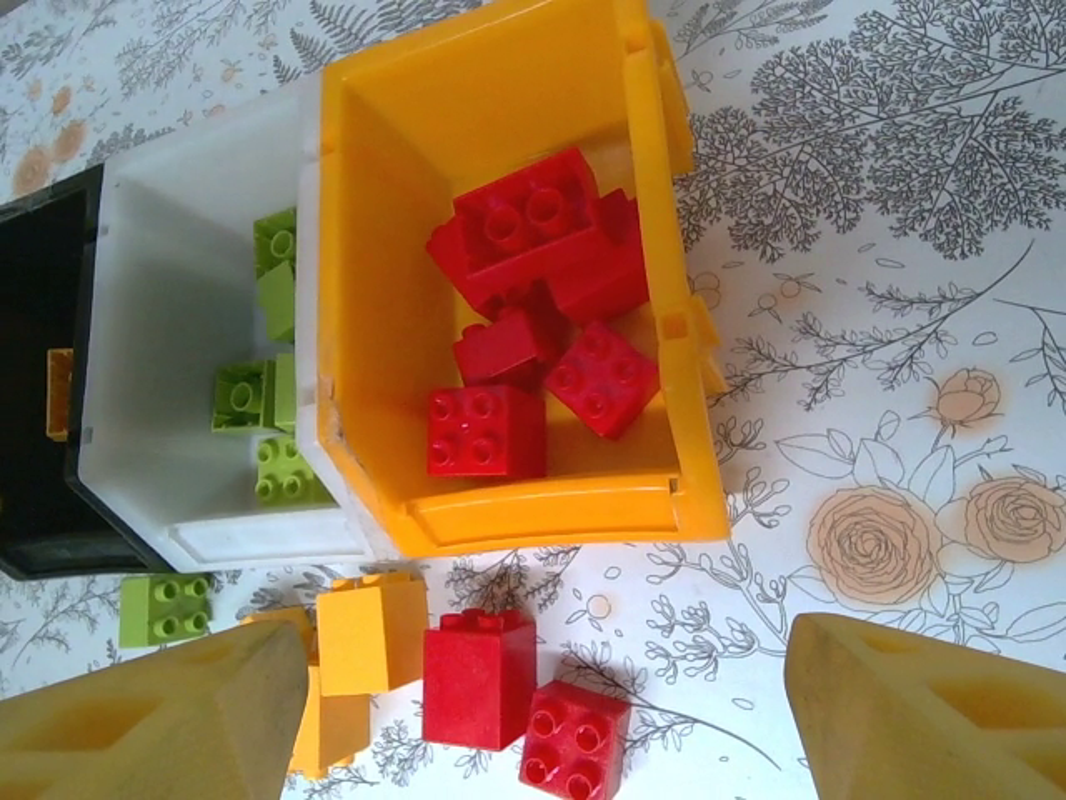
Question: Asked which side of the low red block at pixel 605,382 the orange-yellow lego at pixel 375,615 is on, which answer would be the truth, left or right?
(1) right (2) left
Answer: (2) left

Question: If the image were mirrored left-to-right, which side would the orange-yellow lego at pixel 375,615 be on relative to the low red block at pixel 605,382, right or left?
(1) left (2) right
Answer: (2) right

